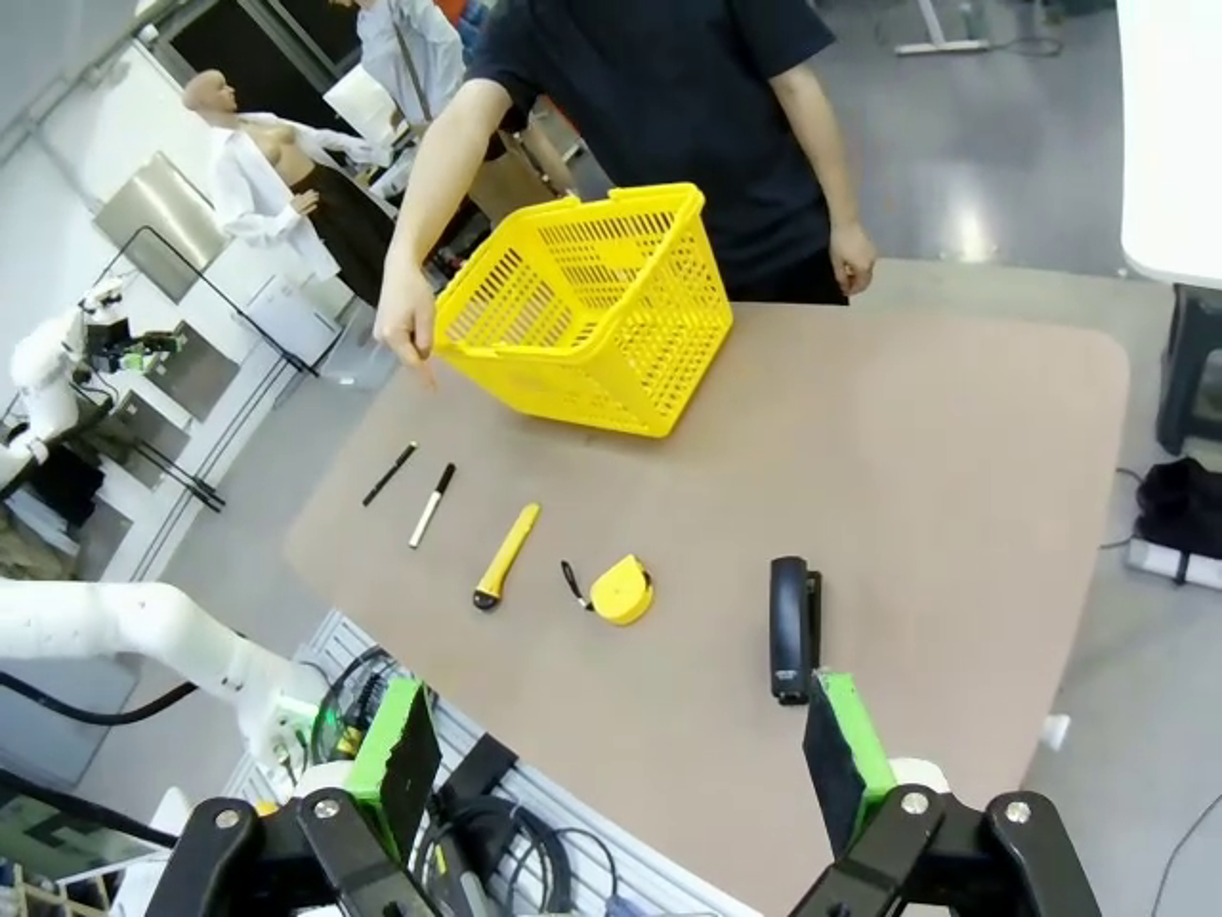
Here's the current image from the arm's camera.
Q1. What is the longest dimension of the black stapler?
A1. 4.7 inches end to end.

Q2. Can you see whether the black stapler or the small yellow tape measure at (621, 593) is farther from the camera?
A2. The small yellow tape measure sits farther back.

Q3. please estimate depth for the yellow basket
A3. 25.9 inches or so.

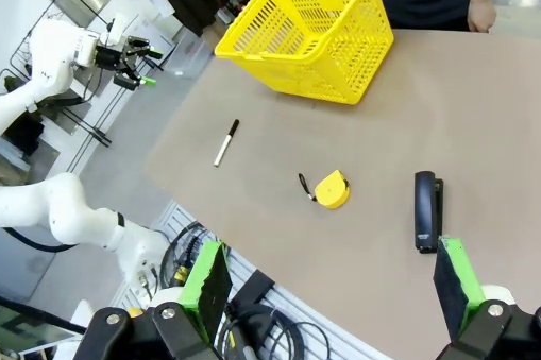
Q4. Can you see whether the black stapler or the yellow tape measure is farther from the camera?
A4. The yellow tape measure sits farther back.

Q5. please estimate depth for the yellow basket
A5. 25.2 inches or so.

